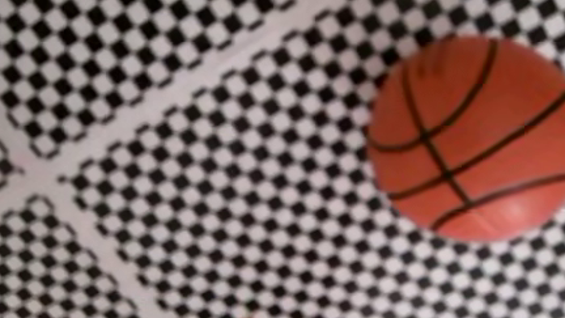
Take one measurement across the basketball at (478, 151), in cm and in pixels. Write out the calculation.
True span: about 5.7 cm
Edges: (478, 37), (478, 240)
Span in pixels = 240 - 37 = 203 px
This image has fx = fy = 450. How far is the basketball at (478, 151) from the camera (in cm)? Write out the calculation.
Depth = focal length * true span / span in pixels = 450 * 5.7 / 203 = 12.6 cm
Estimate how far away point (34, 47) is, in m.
0.174
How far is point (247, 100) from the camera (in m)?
0.182
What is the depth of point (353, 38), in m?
0.167
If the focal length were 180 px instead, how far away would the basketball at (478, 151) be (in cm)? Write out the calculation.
Depth = focal length * true span / span in pixels = 180 * 5.7 / 203 = 5.1 cm
